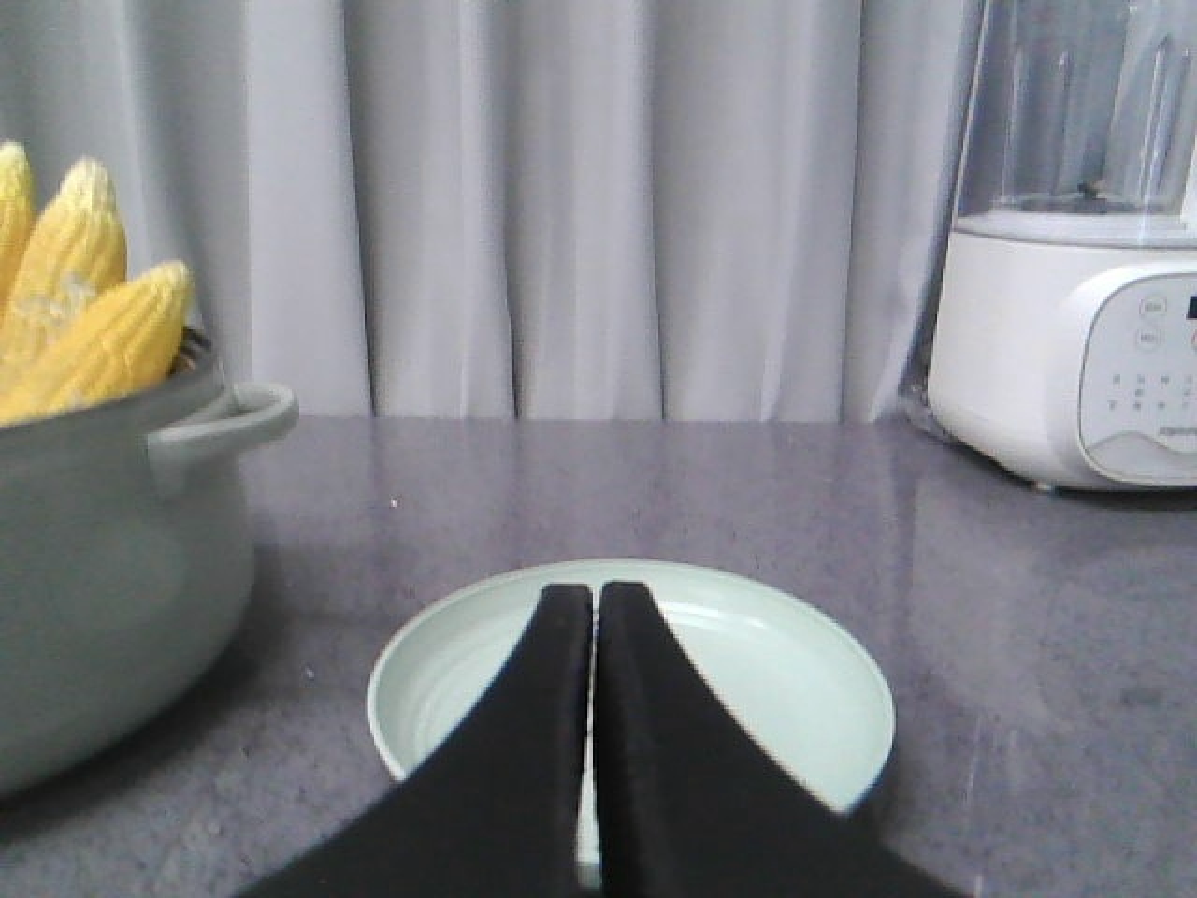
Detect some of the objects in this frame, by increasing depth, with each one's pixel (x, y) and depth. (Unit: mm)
gray pot: [126, 543]; 327 mm
pale green plate: [792, 676]; 384 mm
yellow corn cob: [126, 341]; 393 mm
yellow corn cob: [75, 247]; 432 mm
white blender: [1065, 343]; 586 mm
gray curtain: [444, 208]; 768 mm

